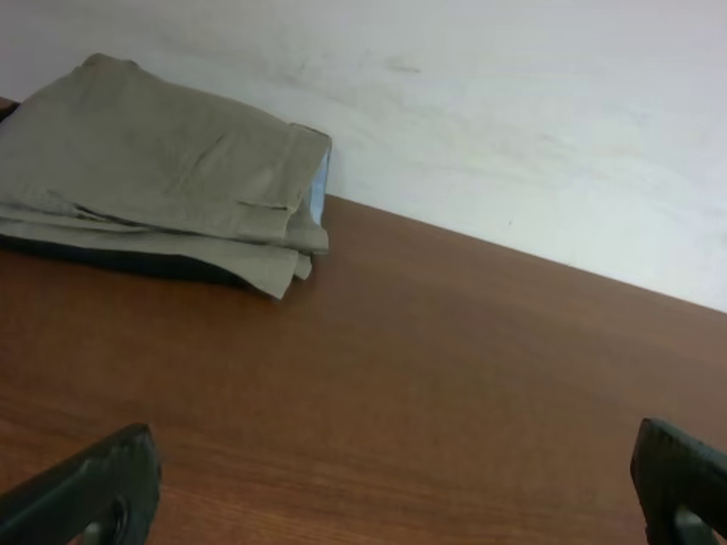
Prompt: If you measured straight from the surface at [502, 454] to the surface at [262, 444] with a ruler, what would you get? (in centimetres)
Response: Roughly 15.9 centimetres.

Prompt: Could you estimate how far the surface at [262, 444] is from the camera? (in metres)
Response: Roughly 0.292 metres.

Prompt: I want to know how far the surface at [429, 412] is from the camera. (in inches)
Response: Roughly 13.6 inches.

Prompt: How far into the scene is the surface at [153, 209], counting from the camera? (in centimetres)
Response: Roughly 40.3 centimetres.

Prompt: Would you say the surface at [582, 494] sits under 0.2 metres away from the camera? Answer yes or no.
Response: No.

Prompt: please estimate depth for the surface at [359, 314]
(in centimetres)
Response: Roughly 42.5 centimetres.

